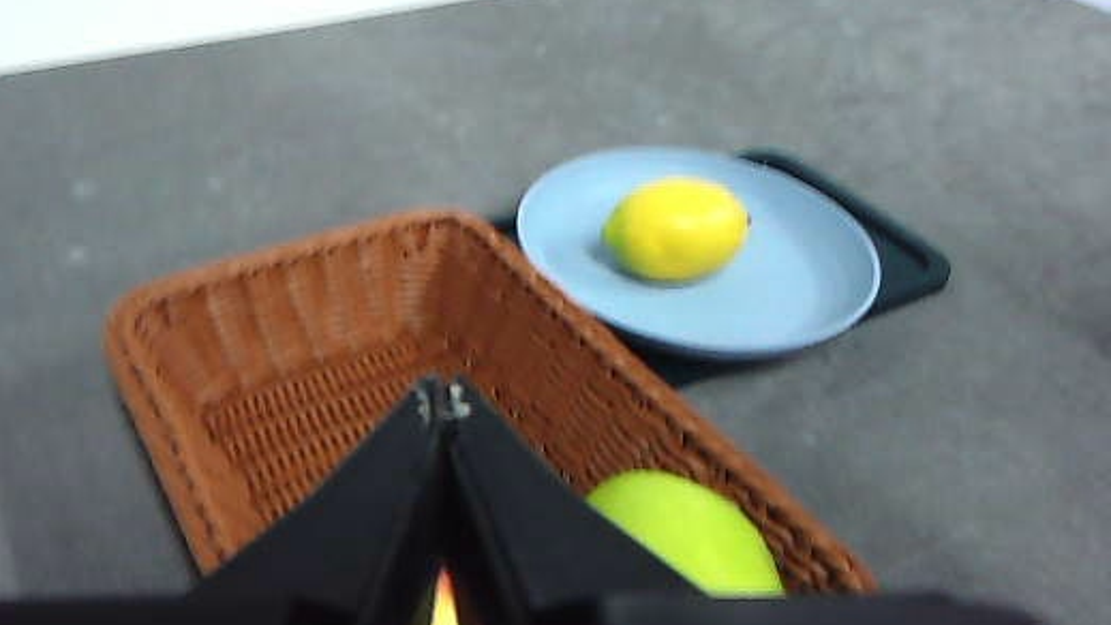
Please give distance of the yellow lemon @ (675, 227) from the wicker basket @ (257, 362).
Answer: 23.1 cm.
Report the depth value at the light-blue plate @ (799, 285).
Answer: 55.3 cm.
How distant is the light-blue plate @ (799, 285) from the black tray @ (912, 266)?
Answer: 8.0 cm.
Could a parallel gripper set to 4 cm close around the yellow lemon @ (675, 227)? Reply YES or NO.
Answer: NO.
